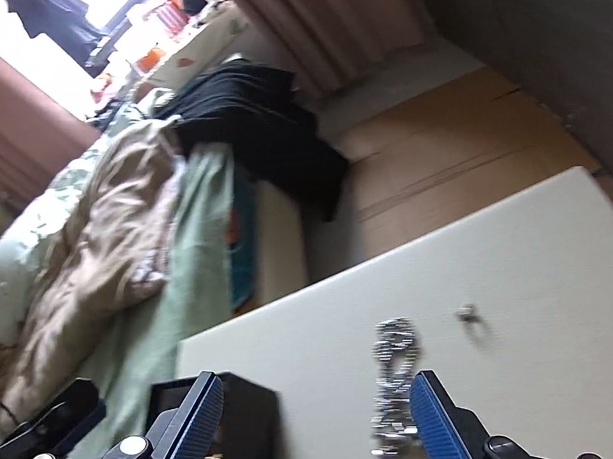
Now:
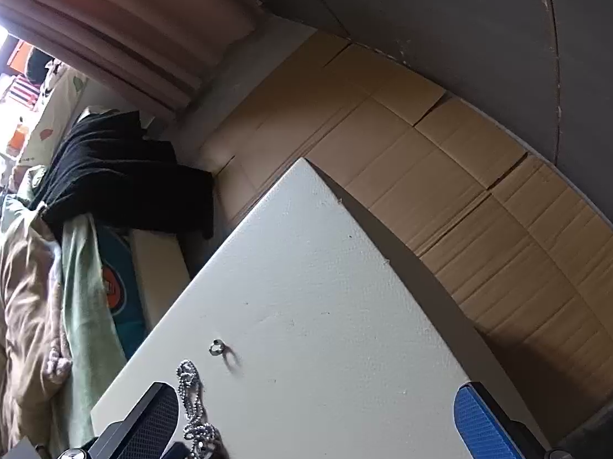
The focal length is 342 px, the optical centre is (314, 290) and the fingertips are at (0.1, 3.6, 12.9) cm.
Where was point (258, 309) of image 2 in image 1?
[531, 286]
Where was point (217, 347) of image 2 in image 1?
[467, 312]
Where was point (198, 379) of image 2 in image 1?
[414, 344]
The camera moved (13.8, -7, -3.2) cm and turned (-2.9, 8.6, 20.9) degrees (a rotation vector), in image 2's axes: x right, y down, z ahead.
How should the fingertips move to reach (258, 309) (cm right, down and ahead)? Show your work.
In image 1: (531, 286)
Lens distortion: too large to triangulate
Depth ≈ 23.8 cm
Right of the camera = (x - centre x) · depth / focal length = (258 - 314) · 23.8 / 342 = -3.9 cm
Down from the camera = (y - centre y) · depth / focal length = (309 - 290) · 23.8 / 342 = 1.3 cm
Offset = (right, down, depth) - fingertips = (-3.9, 1.3, 23.8) - (0.1, 3.6, 12.9) = (-4.0, -2.3, 10.9) cm
Between the fingers? no
